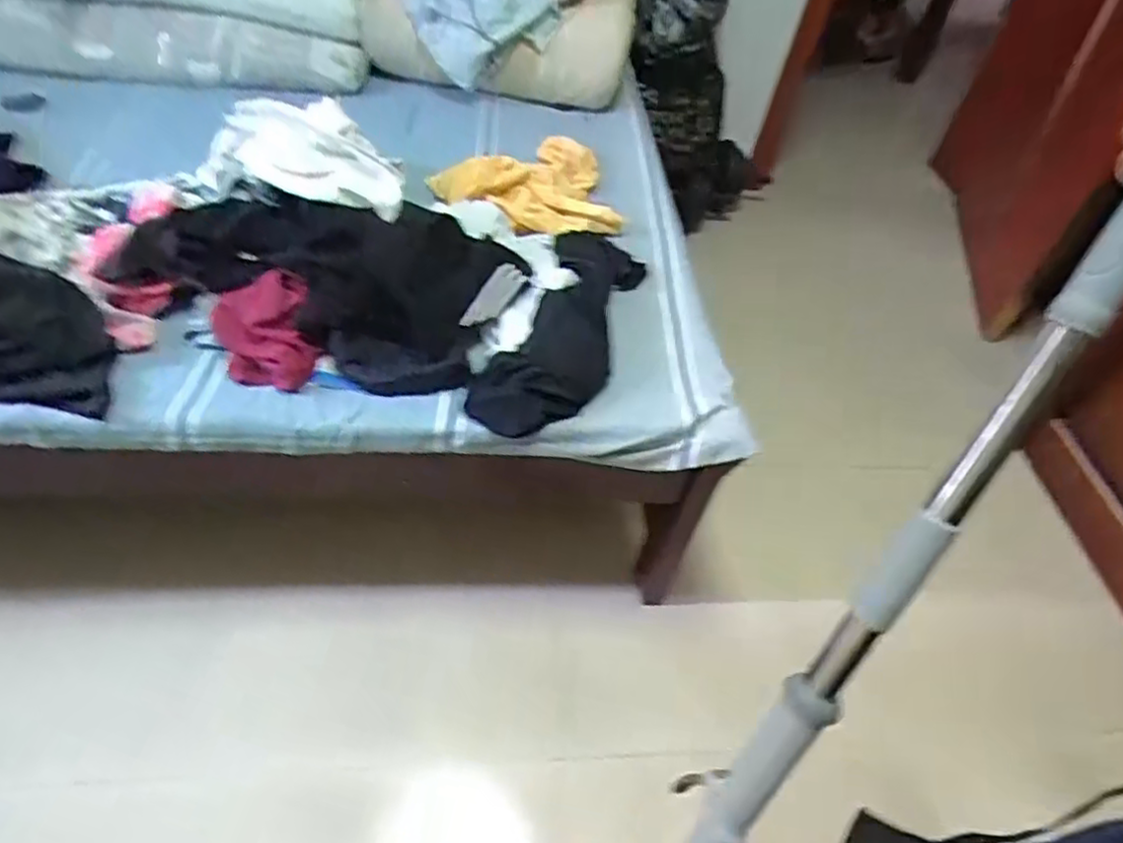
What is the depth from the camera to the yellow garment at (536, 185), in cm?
129.4
